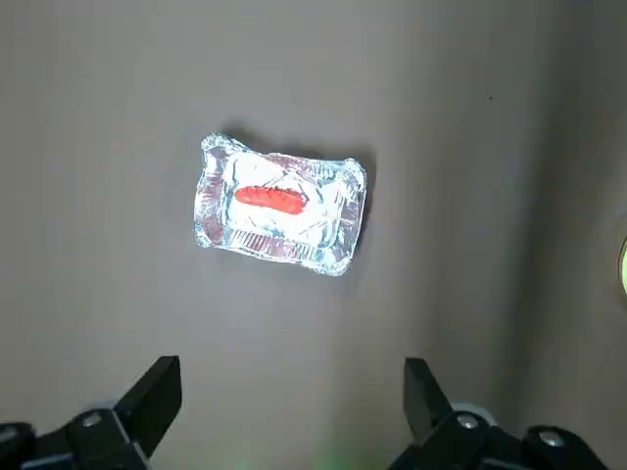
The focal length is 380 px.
Of the spot at pixel column 346, row 419 and the crinkled foil pan near column 345, row 228, the one farther from the camera is the spot at pixel column 346, row 419.
The spot at pixel column 105, row 451 sits 7.9 cm from the camera.
In camera coordinates, the spot at pixel column 596, row 137 has a depth of 50.2 cm.
